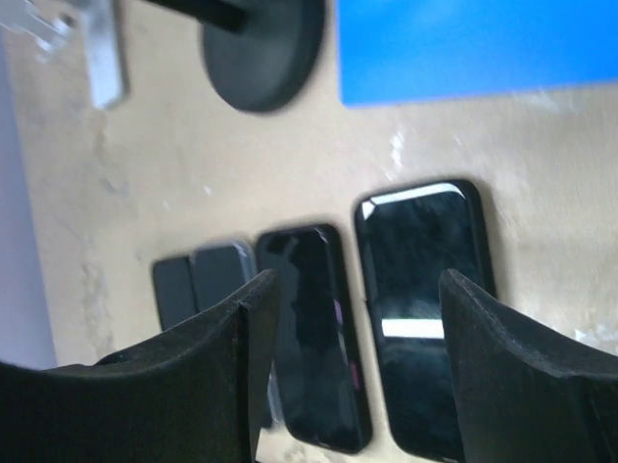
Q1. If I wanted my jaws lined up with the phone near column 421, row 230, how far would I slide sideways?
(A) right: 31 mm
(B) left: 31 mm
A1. A

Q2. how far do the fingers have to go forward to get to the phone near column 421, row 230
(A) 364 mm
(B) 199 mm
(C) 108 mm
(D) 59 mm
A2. D

